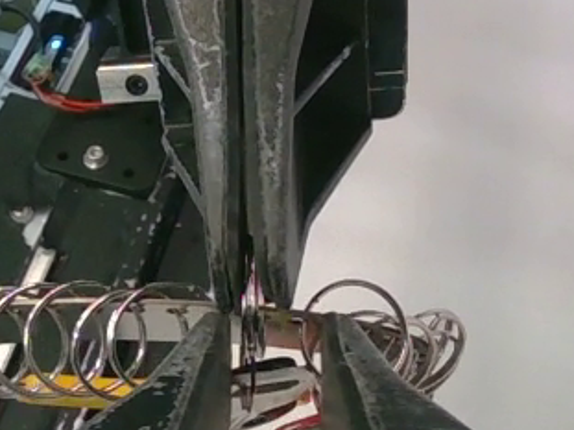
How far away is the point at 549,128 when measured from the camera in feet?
1.70

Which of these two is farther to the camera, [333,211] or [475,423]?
[333,211]

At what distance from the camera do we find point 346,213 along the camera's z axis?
476mm

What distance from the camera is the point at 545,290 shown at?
46.1cm

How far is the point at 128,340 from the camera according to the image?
0.505 feet

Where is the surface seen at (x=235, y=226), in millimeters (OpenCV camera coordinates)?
(-9, 2, 140)

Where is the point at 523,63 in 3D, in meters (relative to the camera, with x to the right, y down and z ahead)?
(0.161, -0.103, 0.544)

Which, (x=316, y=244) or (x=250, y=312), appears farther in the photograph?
(x=316, y=244)

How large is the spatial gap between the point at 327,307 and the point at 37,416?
6.48 inches

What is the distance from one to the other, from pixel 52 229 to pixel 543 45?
351 millimetres

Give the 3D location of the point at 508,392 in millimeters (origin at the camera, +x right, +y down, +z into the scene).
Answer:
(121, 97, 429)

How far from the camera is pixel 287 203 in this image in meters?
0.14

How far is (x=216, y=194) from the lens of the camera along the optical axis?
0.463 feet

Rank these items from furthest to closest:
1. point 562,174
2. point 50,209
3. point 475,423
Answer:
point 562,174 → point 50,209 → point 475,423

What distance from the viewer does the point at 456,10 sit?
56.3 cm

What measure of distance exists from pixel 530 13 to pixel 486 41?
0.145 feet

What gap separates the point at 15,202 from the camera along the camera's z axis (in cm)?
45.5

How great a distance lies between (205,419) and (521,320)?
387 millimetres

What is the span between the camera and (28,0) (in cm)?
52.9

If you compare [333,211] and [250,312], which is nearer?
[250,312]

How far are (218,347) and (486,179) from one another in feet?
1.30

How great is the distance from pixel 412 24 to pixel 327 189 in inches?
15.71

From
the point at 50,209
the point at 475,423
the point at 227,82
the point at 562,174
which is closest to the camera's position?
the point at 227,82
